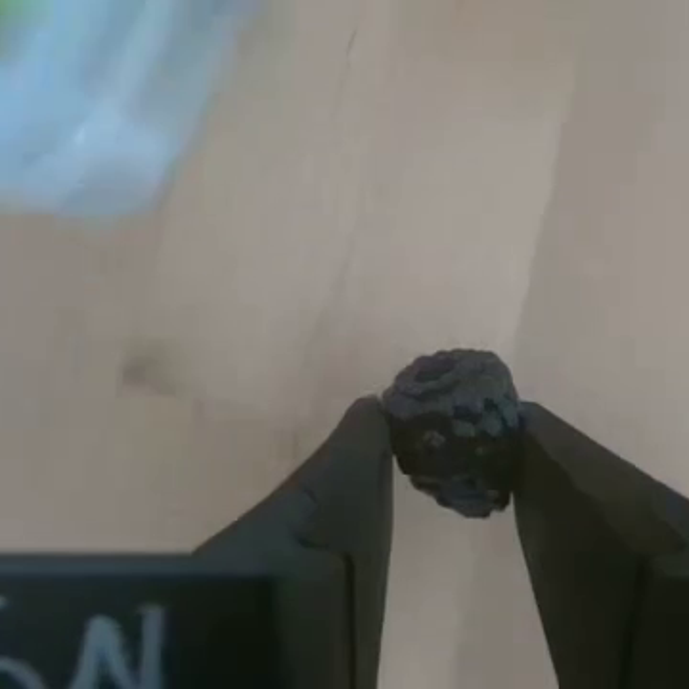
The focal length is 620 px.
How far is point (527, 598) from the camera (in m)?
0.153
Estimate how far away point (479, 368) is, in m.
0.101
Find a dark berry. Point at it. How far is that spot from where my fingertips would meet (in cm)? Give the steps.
Where the fingertips would meet: at (449, 445), depth ≈ 10.9 cm
Dark berry: at (452, 431), depth ≈ 9.7 cm
Forward = object depth - fingertip depth = 9.7 - 10.9 = -1.2 cm
Right of the fingertips ≈ -0.1 cm
Down from the fingertips ≈ -0.4 cm
Straight-line distance = sqrt(forward^2 + right^2 + down^2) = sqrt((-1.2)^2 + (-0.1)^2 + (-0.4)^2) = 1.3 cm
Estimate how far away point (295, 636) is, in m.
0.048
